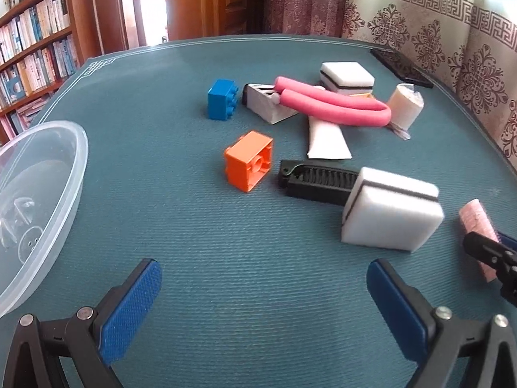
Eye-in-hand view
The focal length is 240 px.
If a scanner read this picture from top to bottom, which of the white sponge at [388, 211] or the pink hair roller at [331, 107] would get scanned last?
the white sponge

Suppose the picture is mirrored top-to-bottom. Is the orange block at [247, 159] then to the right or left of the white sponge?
left

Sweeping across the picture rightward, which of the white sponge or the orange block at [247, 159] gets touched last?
the white sponge

